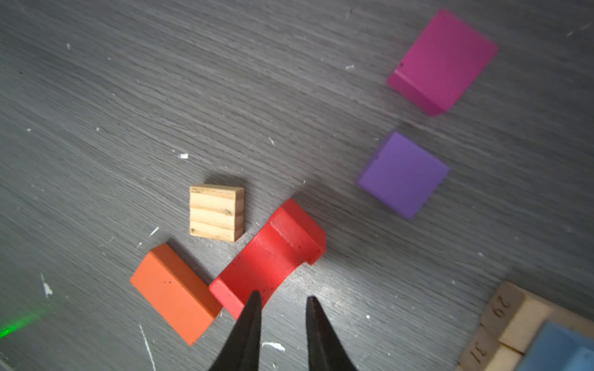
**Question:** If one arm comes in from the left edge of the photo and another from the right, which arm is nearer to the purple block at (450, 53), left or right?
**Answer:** right

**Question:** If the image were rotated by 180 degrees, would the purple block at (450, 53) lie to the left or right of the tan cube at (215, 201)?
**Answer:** left

